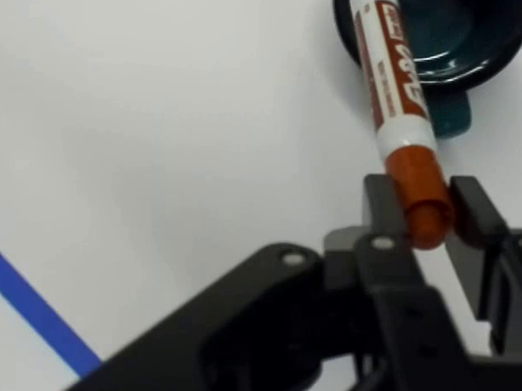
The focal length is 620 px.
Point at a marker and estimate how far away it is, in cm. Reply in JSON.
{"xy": [390, 57], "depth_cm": 21.3}
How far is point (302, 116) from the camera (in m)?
0.427
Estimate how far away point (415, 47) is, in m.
0.386
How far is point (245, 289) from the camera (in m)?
0.110
